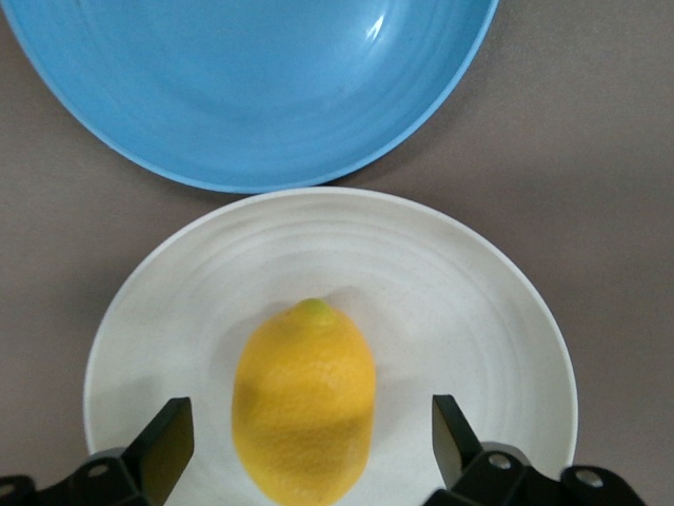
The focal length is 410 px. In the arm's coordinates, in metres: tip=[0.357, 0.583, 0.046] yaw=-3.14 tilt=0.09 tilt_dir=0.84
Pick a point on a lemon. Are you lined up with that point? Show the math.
Lemon: pixel (302, 403)
Spot straight below the gripper: (312, 403)
Gap right in the picture ≈ -0.003 m
Gap up in the picture ≈ 0.004 m
Picture right, in the arm's axes = (cos(yaw), sin(yaw)) = (cos(-3.14), sin(-3.14)) = (-1.000, -0.002)
Picture up, in the arm's axes = (-sin(yaw), cos(yaw)) = (0.002, -1.000)
Move = gap right × picture right + gap up × picture up = -0.003 × (-1.000, -0.002) + 0.004 × (0.002, -1.000) = (0.003, -0.004) m
Target = tip + move = (0.357, 0.583) + (0.003, -0.004) = (0.360, 0.579) m
Length of the move = √(0.003² + (-0.004)²) = 0.005 m
Lined up (within 0.02 m)? 0.005 < 0.02, so yes
